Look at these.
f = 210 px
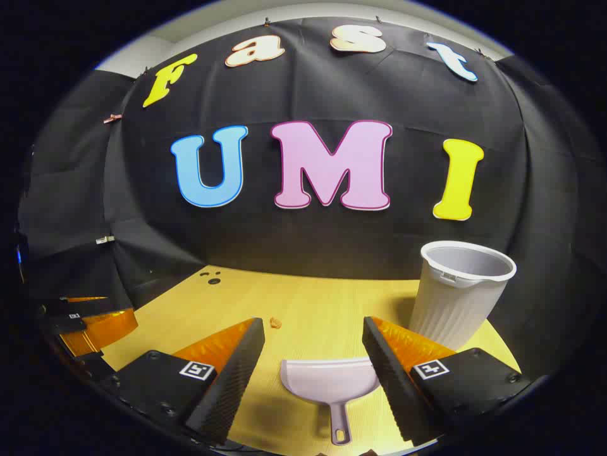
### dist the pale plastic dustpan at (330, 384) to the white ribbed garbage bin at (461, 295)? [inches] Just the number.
11.9

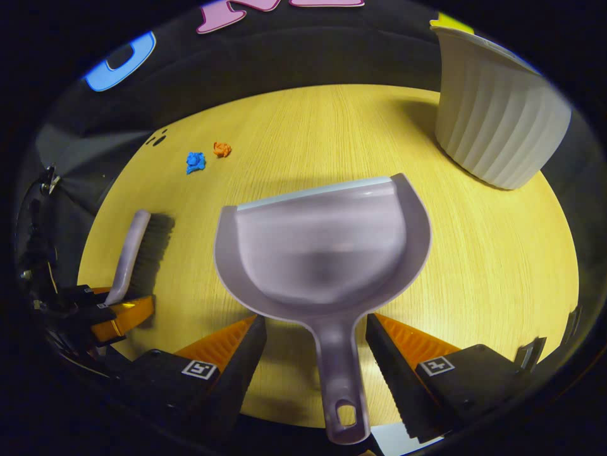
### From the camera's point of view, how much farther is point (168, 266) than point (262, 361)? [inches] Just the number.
3.0

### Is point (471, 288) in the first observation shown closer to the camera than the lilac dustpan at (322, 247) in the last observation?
no

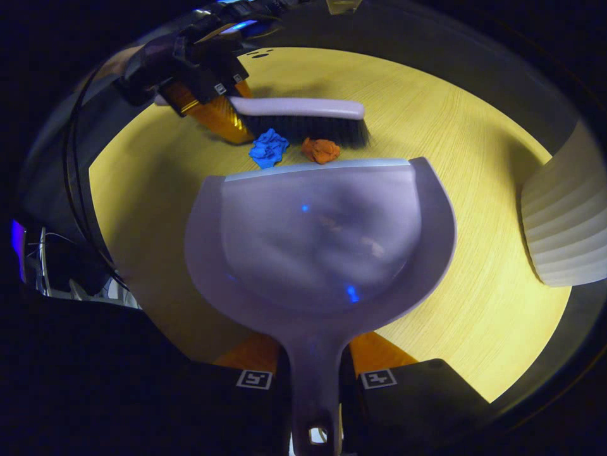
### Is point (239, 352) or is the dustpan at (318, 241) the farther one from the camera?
dustpan at (318, 241)

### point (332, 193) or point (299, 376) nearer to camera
point (299, 376)

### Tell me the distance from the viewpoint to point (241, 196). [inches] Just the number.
6.5

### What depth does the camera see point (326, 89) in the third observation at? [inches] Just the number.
9.5

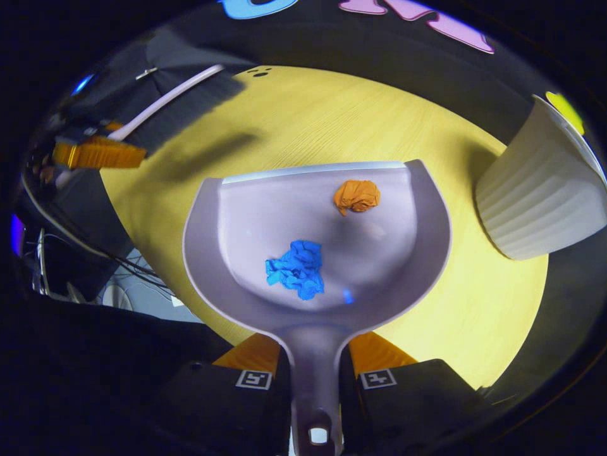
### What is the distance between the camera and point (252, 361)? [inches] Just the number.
3.2

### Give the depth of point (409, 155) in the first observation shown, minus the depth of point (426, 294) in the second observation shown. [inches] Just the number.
15.5

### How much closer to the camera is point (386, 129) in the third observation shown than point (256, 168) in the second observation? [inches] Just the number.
2.7

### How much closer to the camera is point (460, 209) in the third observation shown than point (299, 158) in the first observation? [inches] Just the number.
17.3

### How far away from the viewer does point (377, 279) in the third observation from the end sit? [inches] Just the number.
6.2

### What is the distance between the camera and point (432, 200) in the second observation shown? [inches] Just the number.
7.5

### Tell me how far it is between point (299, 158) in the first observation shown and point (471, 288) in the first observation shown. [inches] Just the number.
23.0

